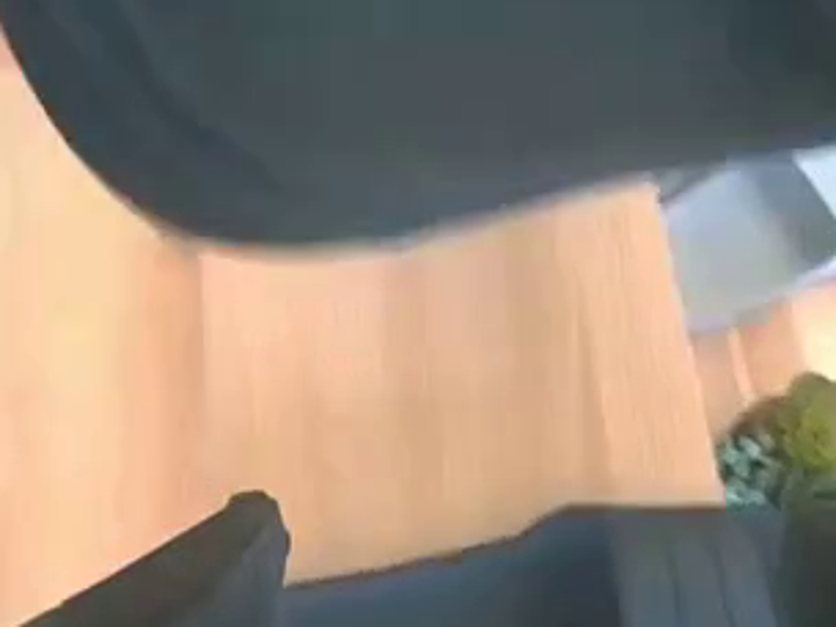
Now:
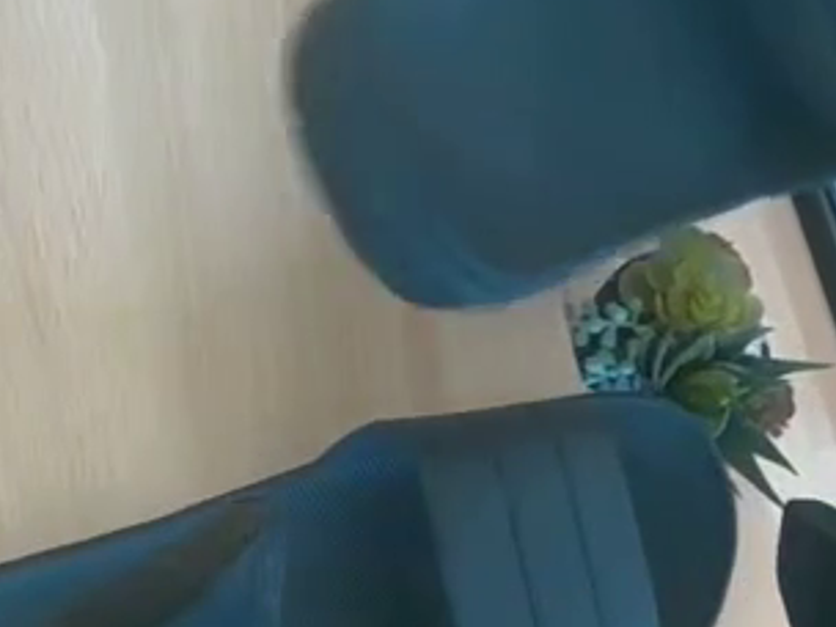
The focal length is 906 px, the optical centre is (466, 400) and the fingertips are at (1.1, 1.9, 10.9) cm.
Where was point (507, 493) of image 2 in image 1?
[673, 576]
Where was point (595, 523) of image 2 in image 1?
[739, 609]
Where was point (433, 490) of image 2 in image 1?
[616, 565]
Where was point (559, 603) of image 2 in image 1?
out of view
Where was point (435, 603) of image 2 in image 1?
out of view
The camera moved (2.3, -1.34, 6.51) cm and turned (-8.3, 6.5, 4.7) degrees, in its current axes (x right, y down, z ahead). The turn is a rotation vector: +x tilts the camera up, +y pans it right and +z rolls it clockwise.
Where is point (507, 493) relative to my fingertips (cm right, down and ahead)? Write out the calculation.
In image 1: (673, 576)
Lens distortion: small
With the camera's turn undone = (673, 576) rotated by (8.3, -6.5, -4.7) degrees = (573, 428)
Parallax in x = 573 - 507 = 66 px
Pixels from centre = 573 - 466 = 107 px
Depth = (focal length · move right - pixels from centre · move ahead) / parallax = (906 · 2.3 - 107 · 6.51) / 66 = (2083.8 - 696.57) / 66 = 1387.23 / 66 = 21.0 cm
Right of the camera = (x - centre x) · depth / focal length = (507 - 466) · 21.0 / 906 = 1.0 cm
Down from the camera = (y - centre y) · depth / focal length = (493 - 400) · 21.0 / 906 = 2.2 cm
From the fingertips = (right, down, depth) - fingertips = (1.0, 2.2, 21.0) - (1.1, 1.9, 10.9) = (-0.1, 0.3, 10.1) cm
Between the fingers? no
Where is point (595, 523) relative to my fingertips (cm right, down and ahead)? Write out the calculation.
In image 1: (739, 609)
Lens distortion: small
With the camera's turn undone = (739, 609) rotated by (8.3, -6.5, -4.7) degrees = (636, 453)
Parallax in y = 453 - 523 = -70 px
Pixels from centre = 453 - 400 = 53 px
Depth = (focal length · move down - pixels from centre · move ahead) / parallax = (906 · (-1.34) - 53 · 6.51) / (-70) = (-1214.04 - 345.03) / (-70) = -1559.07 / (-70) = 22.3 cm
Right of the camera = (x - centre x) · depth / focal length = (595 - 466) · 22.3 / 906 = 3.2 cm
Down from the camera = (y - centre y) · depth / focal length = (523 - 400) · 22.3 / 906 = 3.0 cm
From the fingertips = (right, down, depth) - fingertips = (3.2, 3.0, 22.3) - (1.1, 1.9, 10.9) = (2.1, 1.1, 11.4) cm
Between the fingers? no
